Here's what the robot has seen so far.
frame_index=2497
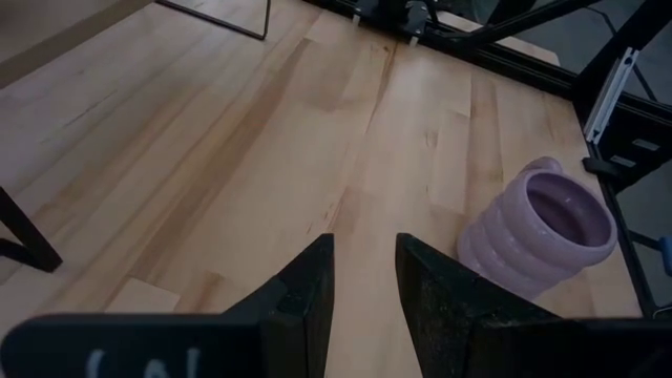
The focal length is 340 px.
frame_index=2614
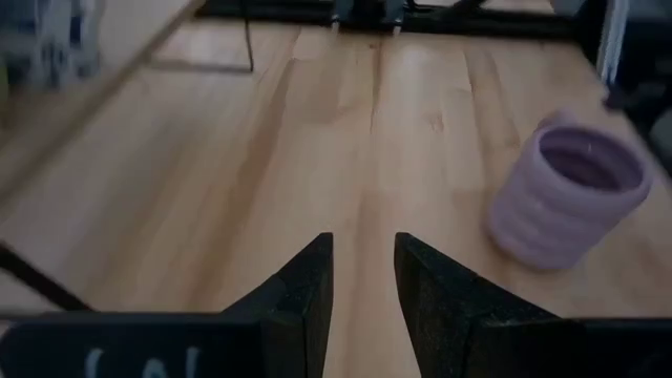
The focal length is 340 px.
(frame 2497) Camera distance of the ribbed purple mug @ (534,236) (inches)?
The camera is 9.9 inches from the ribbed purple mug @ (534,236).
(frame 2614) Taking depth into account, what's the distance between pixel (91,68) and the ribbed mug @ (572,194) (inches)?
They're about 13.8 inches apart.
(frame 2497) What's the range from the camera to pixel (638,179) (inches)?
I'd say 25.7 inches.
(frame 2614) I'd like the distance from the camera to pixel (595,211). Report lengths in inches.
It's 9.3 inches away.
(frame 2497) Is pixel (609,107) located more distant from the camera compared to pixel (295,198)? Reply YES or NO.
YES
